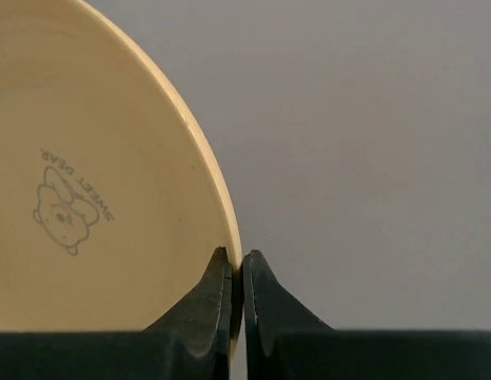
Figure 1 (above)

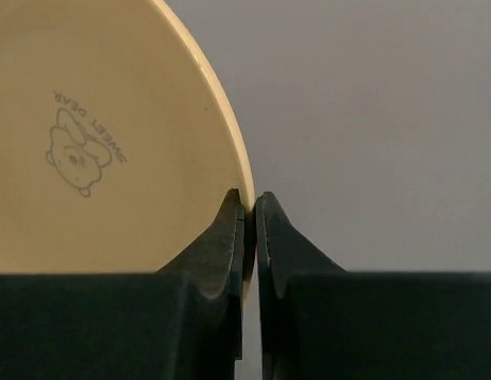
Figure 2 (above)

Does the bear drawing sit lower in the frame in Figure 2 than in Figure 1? no
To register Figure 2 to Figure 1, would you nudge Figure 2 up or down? down
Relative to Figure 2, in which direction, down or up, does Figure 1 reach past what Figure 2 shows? up
